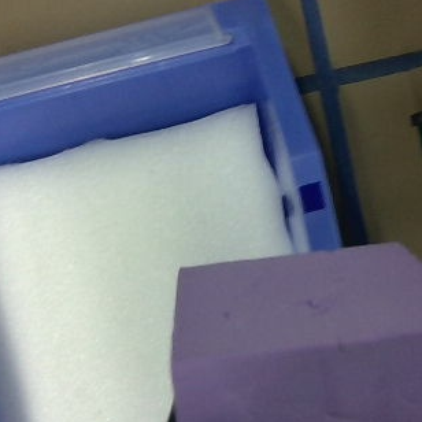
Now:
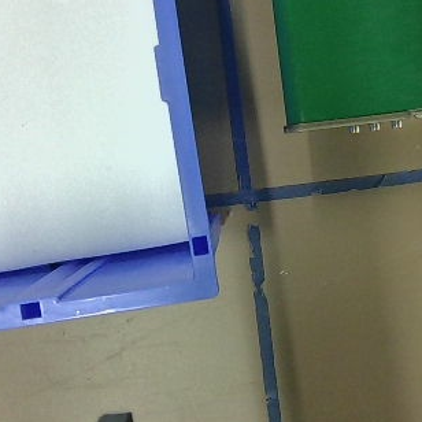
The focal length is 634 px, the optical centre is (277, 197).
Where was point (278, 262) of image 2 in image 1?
out of view
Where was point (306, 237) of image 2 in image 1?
out of view
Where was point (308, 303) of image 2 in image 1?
out of view
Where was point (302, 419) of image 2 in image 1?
out of view
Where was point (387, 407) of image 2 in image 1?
out of view
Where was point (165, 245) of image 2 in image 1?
out of view
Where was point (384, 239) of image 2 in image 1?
out of view
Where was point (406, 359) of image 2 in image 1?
out of view
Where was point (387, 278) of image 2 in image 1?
out of view
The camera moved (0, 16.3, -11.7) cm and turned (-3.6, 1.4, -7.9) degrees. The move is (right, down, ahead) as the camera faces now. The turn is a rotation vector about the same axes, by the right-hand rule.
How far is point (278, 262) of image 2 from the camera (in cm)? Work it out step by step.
Match in image 1: out of view, so can't triangulate
Depth ≈ 47.9 cm
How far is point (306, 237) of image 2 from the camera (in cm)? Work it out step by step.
Match in image 1: out of view, so can't triangulate
Depth ≈ 47.9 cm
